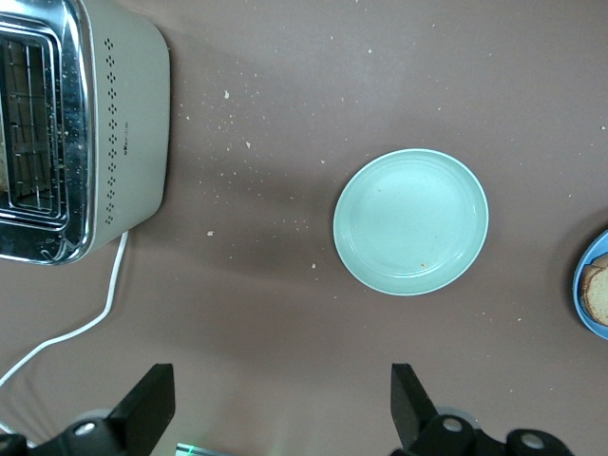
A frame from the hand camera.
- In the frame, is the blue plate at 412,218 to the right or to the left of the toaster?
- right
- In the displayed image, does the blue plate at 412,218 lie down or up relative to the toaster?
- down
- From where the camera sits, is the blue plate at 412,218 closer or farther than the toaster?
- farther
